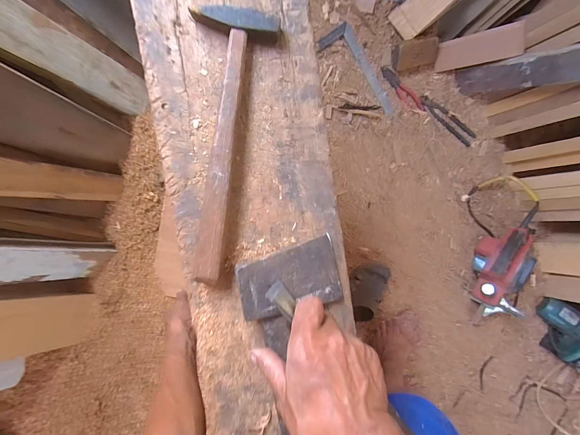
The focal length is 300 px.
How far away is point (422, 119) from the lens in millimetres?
935

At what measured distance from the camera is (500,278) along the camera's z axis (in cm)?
88.2

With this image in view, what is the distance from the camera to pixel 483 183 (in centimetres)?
96.4

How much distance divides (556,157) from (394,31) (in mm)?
594

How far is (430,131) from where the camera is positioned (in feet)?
3.086

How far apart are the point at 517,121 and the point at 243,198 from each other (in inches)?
37.18

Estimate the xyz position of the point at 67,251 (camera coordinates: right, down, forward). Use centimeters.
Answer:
(-45.4, 7.0, 60.4)

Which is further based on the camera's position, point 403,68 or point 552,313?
point 552,313

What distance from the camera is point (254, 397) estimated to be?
34.1 centimetres

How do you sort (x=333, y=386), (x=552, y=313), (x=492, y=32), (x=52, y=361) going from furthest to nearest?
(x=552, y=313)
(x=492, y=32)
(x=52, y=361)
(x=333, y=386)

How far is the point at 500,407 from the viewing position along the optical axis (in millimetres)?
1055

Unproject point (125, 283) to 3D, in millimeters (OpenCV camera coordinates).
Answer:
(-402, 161, 722)

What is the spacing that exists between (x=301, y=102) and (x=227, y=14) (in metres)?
0.112

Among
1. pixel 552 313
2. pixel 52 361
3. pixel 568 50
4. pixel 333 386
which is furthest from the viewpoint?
pixel 552 313

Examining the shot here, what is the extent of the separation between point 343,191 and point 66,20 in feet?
2.515

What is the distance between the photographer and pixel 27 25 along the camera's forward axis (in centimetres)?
49.0

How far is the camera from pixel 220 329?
0.334 metres

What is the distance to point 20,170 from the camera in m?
0.513

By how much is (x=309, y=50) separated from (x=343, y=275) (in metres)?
0.254

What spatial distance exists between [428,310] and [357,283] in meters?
0.279

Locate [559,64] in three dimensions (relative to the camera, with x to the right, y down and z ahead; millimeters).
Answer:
(641, -365, 703)

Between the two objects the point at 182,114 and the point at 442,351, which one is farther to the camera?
the point at 442,351

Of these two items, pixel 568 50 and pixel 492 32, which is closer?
pixel 568 50
